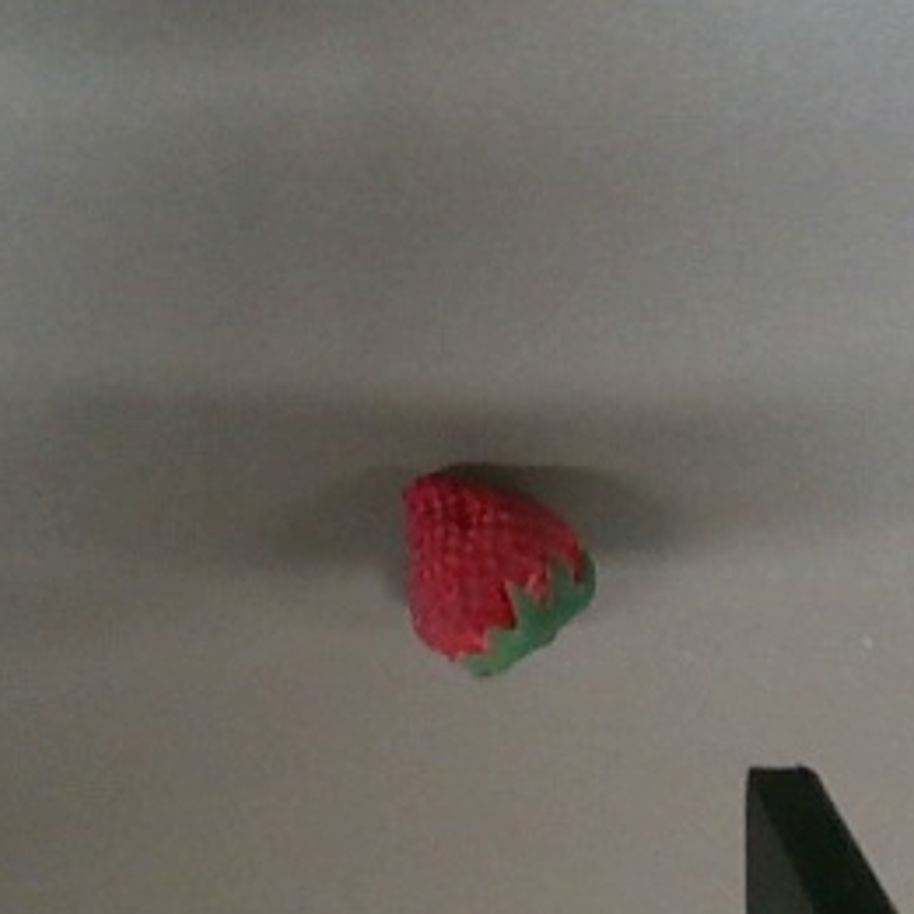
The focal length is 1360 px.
1. I'd like to know the width of the red strawberry.
about 33 mm
